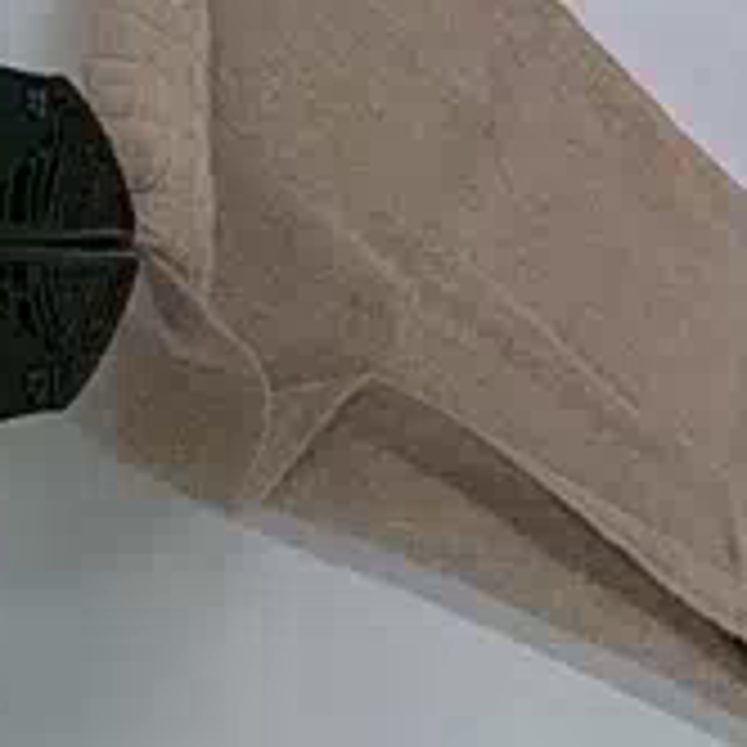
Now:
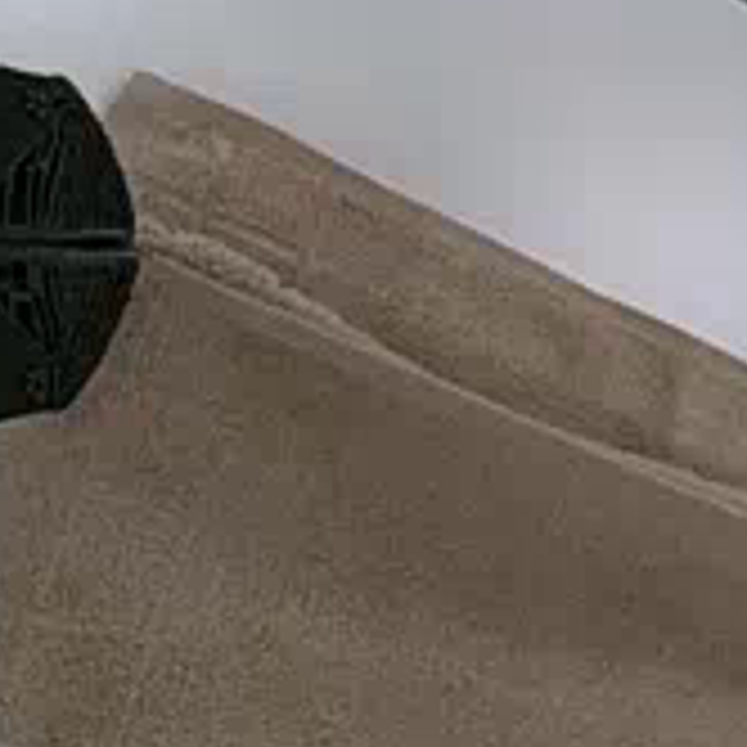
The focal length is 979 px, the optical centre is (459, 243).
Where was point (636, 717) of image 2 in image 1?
[530, 333]
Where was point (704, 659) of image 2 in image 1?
[585, 308]
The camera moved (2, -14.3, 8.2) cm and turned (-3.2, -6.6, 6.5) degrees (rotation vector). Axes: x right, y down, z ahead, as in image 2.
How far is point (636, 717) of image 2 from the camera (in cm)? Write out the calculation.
Match in image 1: (530, 333)
Lens distortion: small
Without the rotation = (530, 333) rotated by (3.2, 6.6, -6.5) degrees = (651, 264)
Shift in y = 264 - 717 = -453 px
Pixels from centre = 264 - 243 = 21 px
Depth = (focal length * move down - pixels from centre * move ahead) / shift = (979 * (-14.3) - 21 * 8.2) / (-453) = (-13999.7 - 172.2) / (-453) = -14171.9 / (-453) = 31.3 cm
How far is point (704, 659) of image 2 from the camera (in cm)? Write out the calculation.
Match in image 1: (585, 308)
Lens distortion: small
Without the rotation = (585, 308) rotated by (3.2, 6.6, -6.5) degrees = (705, 233)
Shift in y = 233 - 659 = -426 px
Pixels from centre = 233 - 243 = -10 px
Depth = (focal length * move down - pixels from centre * move ahead) / shift = (979 * (-14.3) - (-10) * 8.2) / (-426) = (-13999.7 - (-82)) / (-426) = -13917.7 / (-426) = 32.7 cm
